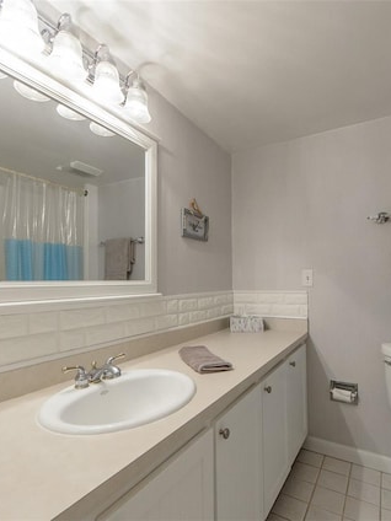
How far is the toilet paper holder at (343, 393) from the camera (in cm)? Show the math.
Edges: (329, 392), (358, 392)
Actual size ≈ 18.1 cm
Size in the image = 358 - 329 = 29 px
Focal length ≈ 280 px
Distance = focal length · actual size / size in the image = 280 · 18.1 / 29 = 174.8 cm
